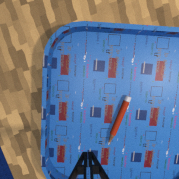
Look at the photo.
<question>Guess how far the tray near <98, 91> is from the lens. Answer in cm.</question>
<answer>~22.7 cm</answer>
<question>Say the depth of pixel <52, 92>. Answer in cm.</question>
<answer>~22.4 cm</answer>
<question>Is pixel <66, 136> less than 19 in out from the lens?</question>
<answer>Yes</answer>
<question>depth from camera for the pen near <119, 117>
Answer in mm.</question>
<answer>~223 mm</answer>
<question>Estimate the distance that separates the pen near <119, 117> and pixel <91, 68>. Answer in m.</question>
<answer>~0.093 m</answer>
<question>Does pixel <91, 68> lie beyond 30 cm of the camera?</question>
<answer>No</answer>
